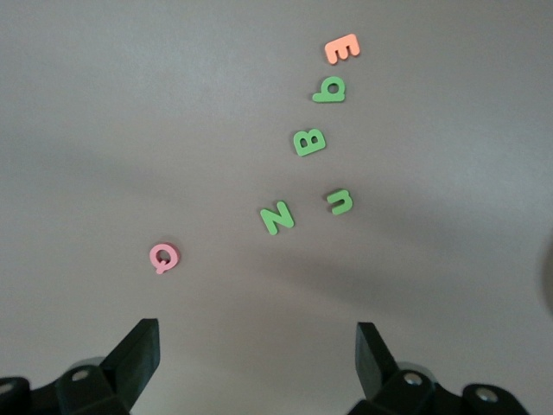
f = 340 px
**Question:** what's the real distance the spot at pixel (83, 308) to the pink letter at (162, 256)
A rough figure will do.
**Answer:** 128 mm or so.

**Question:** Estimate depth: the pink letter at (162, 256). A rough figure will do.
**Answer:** 397 mm from the camera.

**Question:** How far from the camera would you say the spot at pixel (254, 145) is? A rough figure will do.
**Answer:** About 365 mm from the camera.

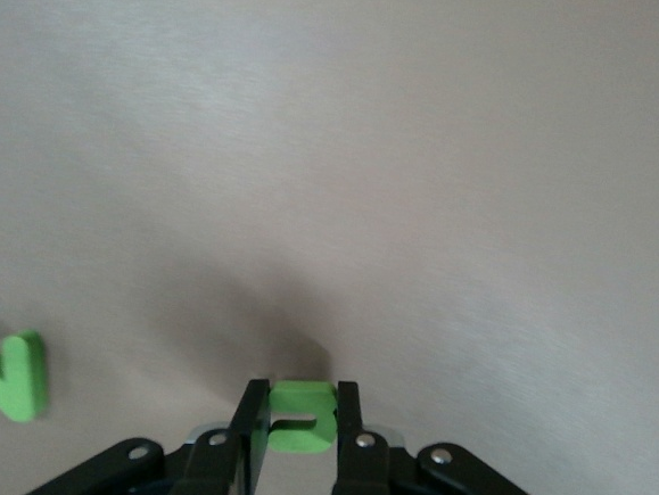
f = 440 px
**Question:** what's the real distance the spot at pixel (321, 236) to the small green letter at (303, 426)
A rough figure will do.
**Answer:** 68 mm or so.

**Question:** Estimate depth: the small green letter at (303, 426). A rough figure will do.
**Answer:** 152 mm from the camera.

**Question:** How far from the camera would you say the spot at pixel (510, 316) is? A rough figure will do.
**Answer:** About 172 mm from the camera.

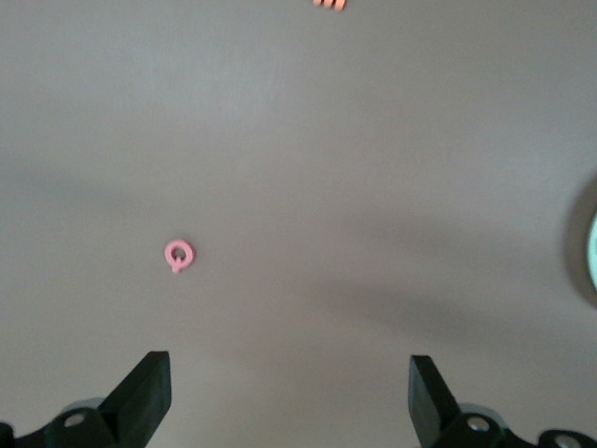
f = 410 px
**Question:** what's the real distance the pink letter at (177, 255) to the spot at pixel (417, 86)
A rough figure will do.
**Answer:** 330 mm or so.

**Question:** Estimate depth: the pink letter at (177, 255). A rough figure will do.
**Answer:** 482 mm from the camera.

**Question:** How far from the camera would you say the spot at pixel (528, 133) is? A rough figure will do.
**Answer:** About 431 mm from the camera.

